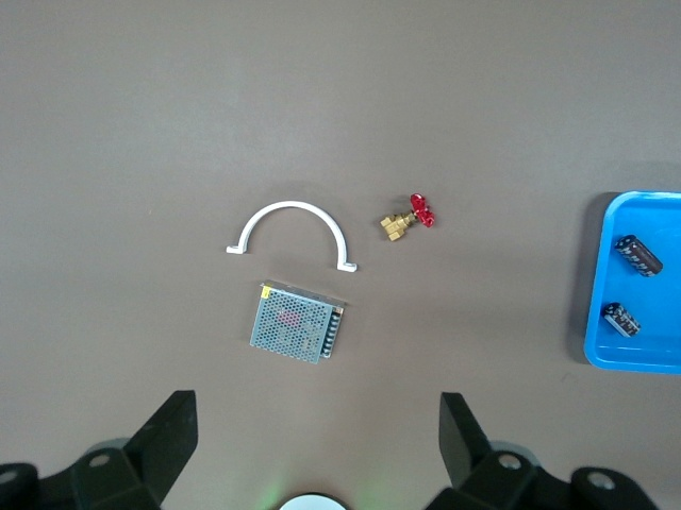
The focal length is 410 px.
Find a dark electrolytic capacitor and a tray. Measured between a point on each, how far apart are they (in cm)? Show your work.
Dark electrolytic capacitor: pixel (642, 259), depth ≈ 57.4 cm
Tray: pixel (649, 215), depth ≈ 59.1 cm
Gap in the image plane ≈ 6.9 cm
Depth gap = 59.1 − 57.4 = 1.7 cm
Distance = √(gap in the image plane² + depth gap²) = √(6.9² + 1.7²) = 7.1 cm
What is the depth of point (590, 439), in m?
0.661
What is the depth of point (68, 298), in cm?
68.5
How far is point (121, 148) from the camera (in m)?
0.636
